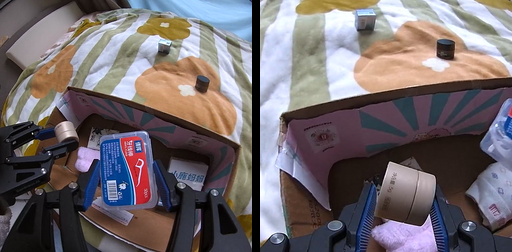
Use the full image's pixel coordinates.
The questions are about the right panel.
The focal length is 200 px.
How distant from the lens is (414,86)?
0.527 feet

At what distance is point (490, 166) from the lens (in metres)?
0.20

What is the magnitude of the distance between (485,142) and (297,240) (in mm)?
132

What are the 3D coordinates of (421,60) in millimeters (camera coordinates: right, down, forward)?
(62, -119, 337)

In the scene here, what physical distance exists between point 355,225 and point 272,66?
1.138 feet

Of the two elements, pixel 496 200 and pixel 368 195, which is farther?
pixel 496 200

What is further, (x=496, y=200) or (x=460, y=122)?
(x=460, y=122)

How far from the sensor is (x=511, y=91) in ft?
0.63

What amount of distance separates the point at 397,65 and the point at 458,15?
0.28 meters

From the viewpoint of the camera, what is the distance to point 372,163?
0.22 m

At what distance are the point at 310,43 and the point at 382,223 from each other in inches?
13.65

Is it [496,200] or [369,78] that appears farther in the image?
[369,78]

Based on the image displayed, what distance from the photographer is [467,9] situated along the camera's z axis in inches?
18.83

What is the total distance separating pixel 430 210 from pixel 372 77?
0.26m

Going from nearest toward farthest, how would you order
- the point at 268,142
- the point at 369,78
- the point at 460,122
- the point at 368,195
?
the point at 368,195
the point at 460,122
the point at 268,142
the point at 369,78

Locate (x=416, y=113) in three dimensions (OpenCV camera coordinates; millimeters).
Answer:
(30, -12, 188)

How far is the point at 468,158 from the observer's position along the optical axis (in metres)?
0.23

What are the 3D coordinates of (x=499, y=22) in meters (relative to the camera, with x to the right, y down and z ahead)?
(0.310, -0.303, 0.434)

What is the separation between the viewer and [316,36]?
357 mm

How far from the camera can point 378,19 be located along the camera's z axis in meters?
0.40

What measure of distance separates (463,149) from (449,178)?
0.143 ft

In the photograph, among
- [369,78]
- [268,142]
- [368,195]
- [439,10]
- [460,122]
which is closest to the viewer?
[368,195]

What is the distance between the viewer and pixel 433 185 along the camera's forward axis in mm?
102
